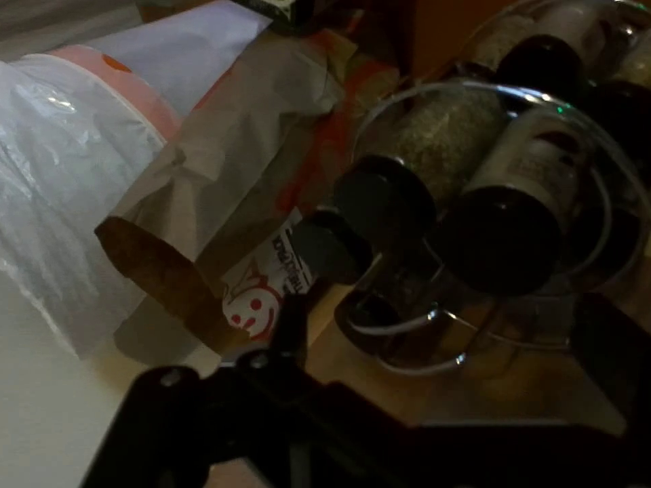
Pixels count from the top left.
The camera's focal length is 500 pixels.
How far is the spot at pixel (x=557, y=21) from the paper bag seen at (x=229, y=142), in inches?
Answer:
8.0
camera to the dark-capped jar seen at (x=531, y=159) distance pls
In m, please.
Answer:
0.204
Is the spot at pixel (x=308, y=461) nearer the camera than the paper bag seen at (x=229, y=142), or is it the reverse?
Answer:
spot at pixel (x=308, y=461)
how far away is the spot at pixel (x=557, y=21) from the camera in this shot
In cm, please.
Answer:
27.5
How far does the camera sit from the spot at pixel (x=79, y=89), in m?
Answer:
0.382
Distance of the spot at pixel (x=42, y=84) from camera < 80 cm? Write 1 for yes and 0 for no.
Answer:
1
